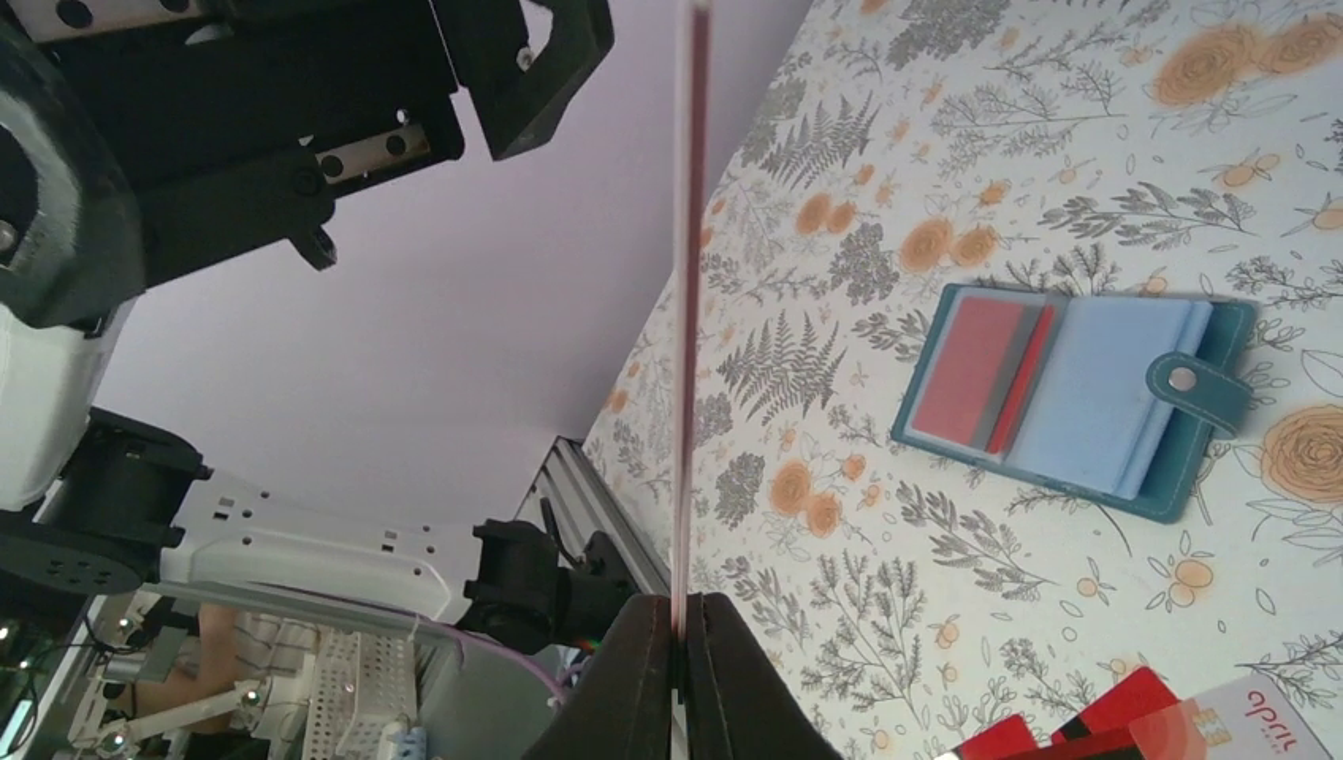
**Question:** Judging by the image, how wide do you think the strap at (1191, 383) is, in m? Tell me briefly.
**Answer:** 0.022 m

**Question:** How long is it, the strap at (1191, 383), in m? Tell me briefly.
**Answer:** Roughly 0.043 m at its longest.

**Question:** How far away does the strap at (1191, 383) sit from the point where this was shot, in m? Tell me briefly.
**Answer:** That's 0.271 m.

